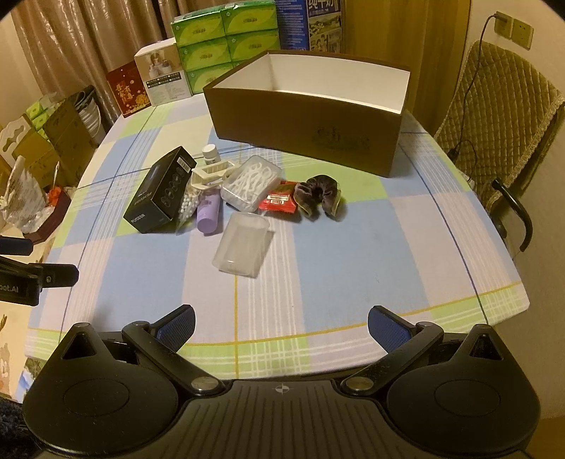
Query: Where along the depth axis is the surface at <82, 358>, counting from the camera?
Result: 5.4 centimeters
Query: Which of the surface at <366, 180> and the surface at <239, 37> is at the greater distance from the camera?
Result: the surface at <239, 37>
Query: how far away is the surface at <241, 117> from the camera in this shot
Result: 42.0 centimeters
Query: Check which of the surface at <417, 297> and the surface at <171, 204> is farther from the camera.
Result: the surface at <171, 204>
Query: Please verify whether the lens is less than 40 centimeters from the surface at <289, 270>. Answer yes or no.
Result: yes
Query: The surface at <289, 270> from the surface at <171, 204>, distance?
Result: 18.8 centimeters
